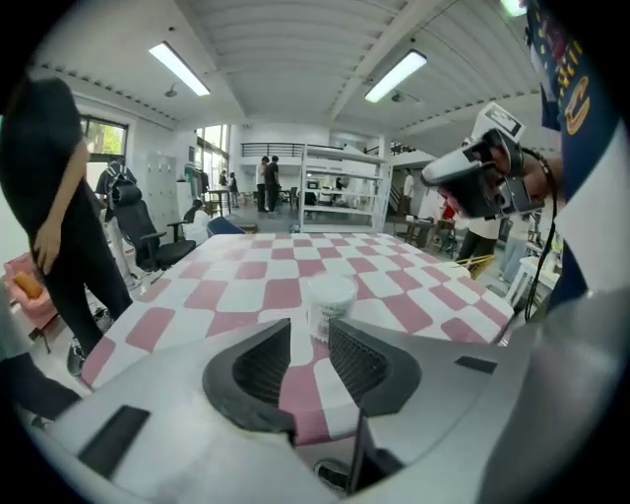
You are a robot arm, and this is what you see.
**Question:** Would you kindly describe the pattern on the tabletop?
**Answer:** It has a checkered pattern of pinkish-red and white squares.

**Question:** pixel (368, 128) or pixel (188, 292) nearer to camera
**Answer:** pixel (188, 292)

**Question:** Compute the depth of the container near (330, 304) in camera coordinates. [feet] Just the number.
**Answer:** 0.5

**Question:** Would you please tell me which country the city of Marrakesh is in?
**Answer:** Morocco

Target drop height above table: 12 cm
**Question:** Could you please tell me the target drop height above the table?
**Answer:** The target drop height above the table is 12 cm.

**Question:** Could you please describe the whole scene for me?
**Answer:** This is a wide, fisheye view of a bright indoor workspace with a table in front of a gripper. Several people are standing around the room, and there are office chairs, a white rack and a railing in the background. Long ceiling lights and windows brighten the space.

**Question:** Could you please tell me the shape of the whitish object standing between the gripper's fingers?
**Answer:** It is roughly cylindrical, with a rounded top edge.

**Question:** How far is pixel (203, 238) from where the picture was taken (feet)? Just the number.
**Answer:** 6.1

